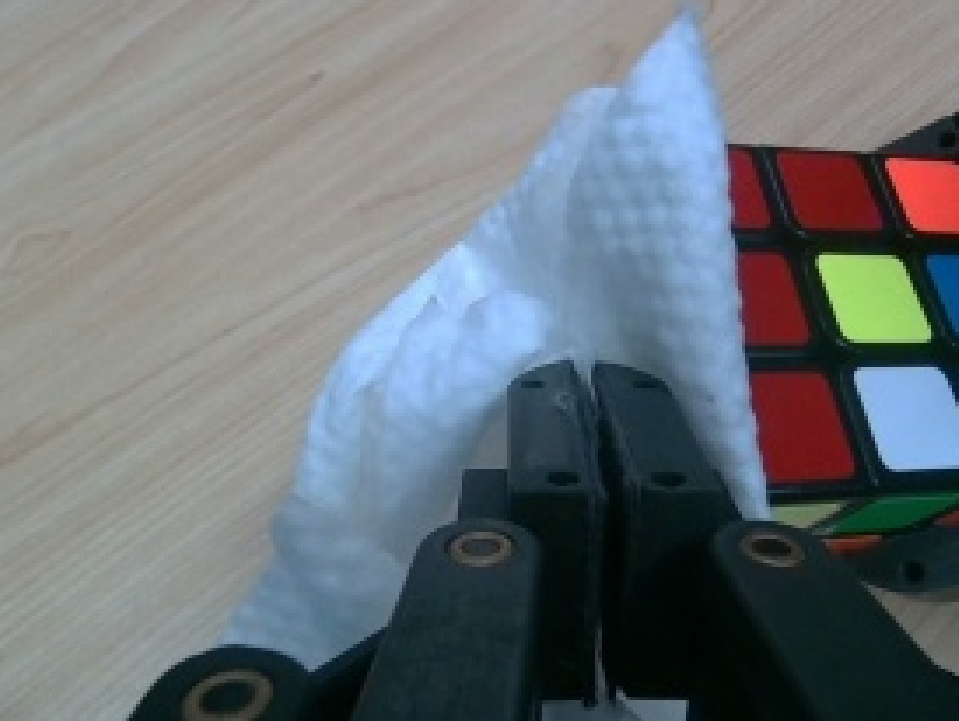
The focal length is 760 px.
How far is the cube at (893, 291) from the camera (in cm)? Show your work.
Real size ≈ 5.6 cm
Edge pixels: (862, 154), (947, 523)
Size in the image = √((947 − 862)² + (523 − 154)²) = 379 px
Depth = focal length × real size / size in the image = 760 × 5.6 / 379 = 11.2 cm
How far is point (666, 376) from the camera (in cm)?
9.0
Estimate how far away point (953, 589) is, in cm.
10.9
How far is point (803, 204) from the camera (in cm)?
11.0
